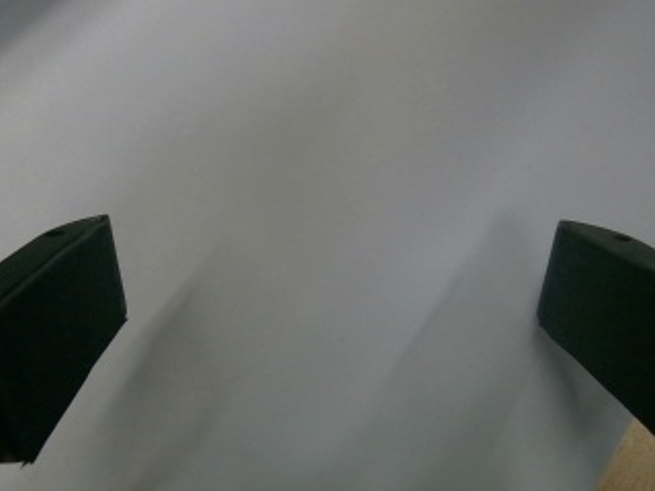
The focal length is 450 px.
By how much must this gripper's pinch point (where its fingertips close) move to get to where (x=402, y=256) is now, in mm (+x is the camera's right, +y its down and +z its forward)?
(16, 1, 2)

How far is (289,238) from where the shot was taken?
4.61 inches

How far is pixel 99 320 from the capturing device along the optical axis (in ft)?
0.258

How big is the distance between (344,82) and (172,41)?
0.197 ft

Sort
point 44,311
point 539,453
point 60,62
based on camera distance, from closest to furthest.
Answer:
1. point 44,311
2. point 539,453
3. point 60,62

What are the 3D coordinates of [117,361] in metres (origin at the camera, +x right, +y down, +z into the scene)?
(-0.052, 0.029, 0.107)

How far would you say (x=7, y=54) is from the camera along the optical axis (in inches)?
5.72

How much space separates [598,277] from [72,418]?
11.6 centimetres

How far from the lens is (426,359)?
0.105 metres

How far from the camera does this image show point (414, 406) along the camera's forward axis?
0.101 m

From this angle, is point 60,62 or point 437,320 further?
point 60,62

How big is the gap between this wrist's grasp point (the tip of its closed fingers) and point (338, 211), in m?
0.013

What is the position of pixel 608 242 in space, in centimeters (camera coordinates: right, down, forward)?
(4.8, -0.1, 7.8)

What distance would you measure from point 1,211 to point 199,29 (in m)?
0.084

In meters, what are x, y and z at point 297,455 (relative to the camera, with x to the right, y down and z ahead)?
(-0.007, 0.047, 0.098)

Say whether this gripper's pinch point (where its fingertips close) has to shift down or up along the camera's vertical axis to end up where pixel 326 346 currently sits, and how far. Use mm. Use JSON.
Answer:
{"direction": "down", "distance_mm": 22}

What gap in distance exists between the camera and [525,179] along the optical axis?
121 mm

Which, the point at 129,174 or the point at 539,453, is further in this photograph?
the point at 129,174

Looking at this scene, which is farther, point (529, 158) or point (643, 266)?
point (529, 158)

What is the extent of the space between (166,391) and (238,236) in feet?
0.140

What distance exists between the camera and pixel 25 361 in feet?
0.202

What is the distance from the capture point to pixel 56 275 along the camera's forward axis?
2.68 inches

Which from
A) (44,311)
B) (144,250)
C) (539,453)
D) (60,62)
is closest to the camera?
(44,311)

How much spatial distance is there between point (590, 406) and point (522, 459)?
0.019 metres

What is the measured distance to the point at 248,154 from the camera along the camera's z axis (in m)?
0.127

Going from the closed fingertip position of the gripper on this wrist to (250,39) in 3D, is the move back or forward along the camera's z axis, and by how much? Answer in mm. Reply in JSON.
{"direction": "forward", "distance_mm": 31}

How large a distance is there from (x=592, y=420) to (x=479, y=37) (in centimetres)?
11.0
